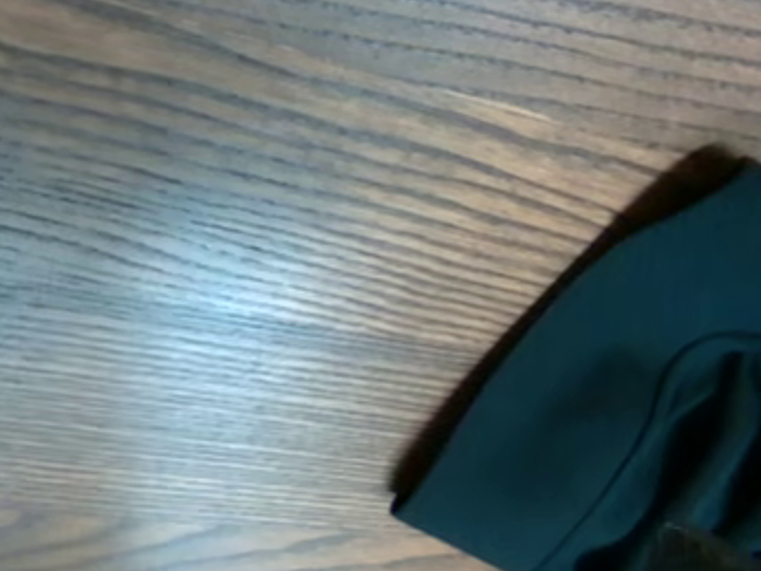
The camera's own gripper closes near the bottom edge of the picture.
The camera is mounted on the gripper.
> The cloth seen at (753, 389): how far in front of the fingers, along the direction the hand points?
I'd say 11.6 centimetres.
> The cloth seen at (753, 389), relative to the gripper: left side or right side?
Looks like right.
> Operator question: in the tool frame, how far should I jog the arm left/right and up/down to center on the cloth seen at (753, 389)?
Shift 13.8 centimetres to the right and 5.3 centimetres down.
